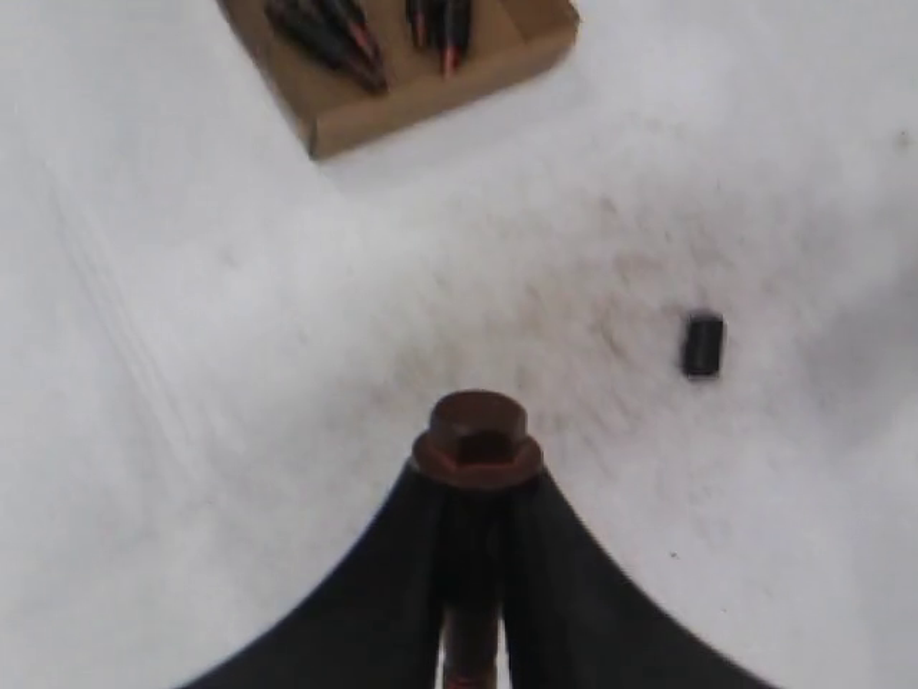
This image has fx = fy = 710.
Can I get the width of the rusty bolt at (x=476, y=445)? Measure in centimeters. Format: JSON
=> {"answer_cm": 1.7}
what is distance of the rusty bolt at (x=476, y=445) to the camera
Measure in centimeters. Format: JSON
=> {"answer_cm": 9.9}
